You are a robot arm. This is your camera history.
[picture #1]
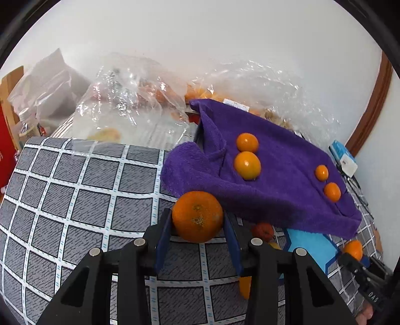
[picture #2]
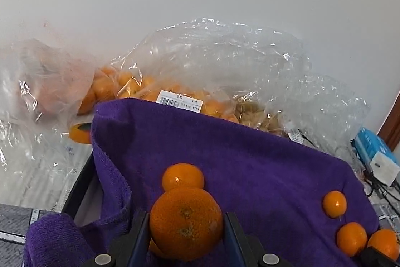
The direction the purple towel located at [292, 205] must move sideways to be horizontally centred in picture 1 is left.
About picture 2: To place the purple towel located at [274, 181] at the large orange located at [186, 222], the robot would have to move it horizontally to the left in the image.
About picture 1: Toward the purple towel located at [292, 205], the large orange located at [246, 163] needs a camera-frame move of 1.5 inches right, 1.7 inches down and 1.6 inches back.
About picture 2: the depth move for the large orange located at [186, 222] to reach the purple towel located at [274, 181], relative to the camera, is farther
